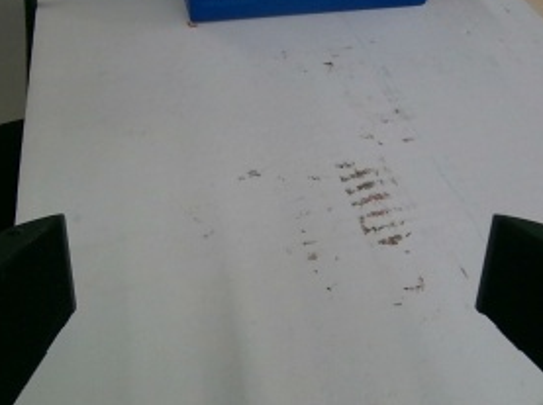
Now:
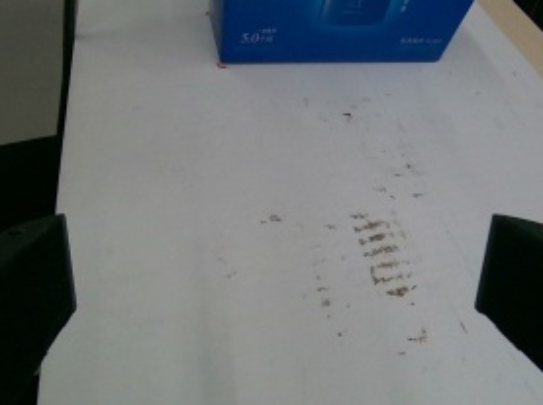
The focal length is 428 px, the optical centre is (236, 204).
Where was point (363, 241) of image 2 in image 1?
[351, 191]
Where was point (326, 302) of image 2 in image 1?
[312, 256]
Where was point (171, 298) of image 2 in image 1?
[144, 263]
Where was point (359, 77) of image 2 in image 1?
[340, 25]
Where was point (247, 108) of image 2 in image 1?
[221, 65]
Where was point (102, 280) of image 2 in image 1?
[70, 249]
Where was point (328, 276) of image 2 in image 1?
[313, 229]
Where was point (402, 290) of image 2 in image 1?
[396, 238]
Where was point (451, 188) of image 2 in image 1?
[444, 131]
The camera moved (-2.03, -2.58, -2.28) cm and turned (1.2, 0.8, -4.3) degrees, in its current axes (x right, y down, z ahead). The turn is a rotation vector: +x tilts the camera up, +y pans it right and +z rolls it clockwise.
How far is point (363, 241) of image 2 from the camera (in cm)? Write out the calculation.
Same point in image 1: (351, 191)
Lens distortion: small
With the camera's turn undone = (351, 191) rotated by (-1.2, -0.8, 4.3) degrees = (345, 208)
Parallax in y = 208 - 241 = -33 px
Pixels from centre = 208 - 204 = 4 px
Depth = (focal length * move down - pixels from centre * move ahead) / parallax = (428 * (-2.58) - 4 * (-2.28)) / (-33) = (-1104.24 - (-9.12)) / (-33) = -1095.12 / (-33) = 33.2 cm
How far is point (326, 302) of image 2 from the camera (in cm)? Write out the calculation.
Same point in image 1: (312, 256)
Lens distortion: small
With the camera's turn undone = (312, 256) rotated by (-1.2, -0.8, 4.3) degrees = (302, 270)
Parallax in y = 270 - 302 = -32 px
Pixels from centre = 270 - 204 = 66 px
Depth = (focal length * move down - pixels from centre * move ahead) / parallax = (428 * (-2.58) - 66 * (-2.28)) / (-32) = (-1104.24 - (-150.48)) / (-32) = -953.76 / (-32) = 29.8 cm
